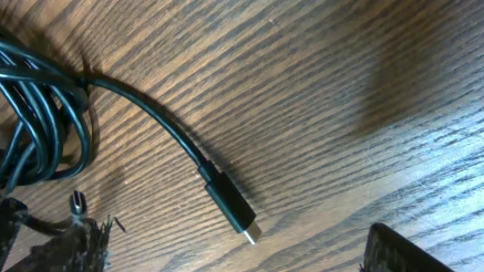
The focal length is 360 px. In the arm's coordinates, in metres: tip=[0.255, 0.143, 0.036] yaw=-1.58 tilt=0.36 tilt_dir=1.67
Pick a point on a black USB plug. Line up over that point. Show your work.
Black USB plug: pixel (220, 188)
Going straight down, the gripper lands at: (285, 150)
Gap right in the image ~ -0.024 m
Gap up in the image ~ -0.021 m
Image right, in the arm's axes = (cos(yaw), sin(yaw)) = (cos(-1.58), sin(-1.58)) = (-0.009, -1.000)
Image up, in the arm's axes = (-sin(yaw), cos(yaw)) = (1.000, -0.009)
Move = gap right * image right + gap up * image up = -0.024 * (-0.009, -1.000) + (-0.021) * (1.000, -0.009) = (-0.021, 0.024) m
New position = tip + move = (0.255, 0.143) + (-0.021, 0.024) = (0.234, 0.167) m
Length of the move = sqrt((-0.021)**2 + 0.024**2) = 0.032 m
Already lined up (within 0.02 m)? 0.032 >= 0.02, so no
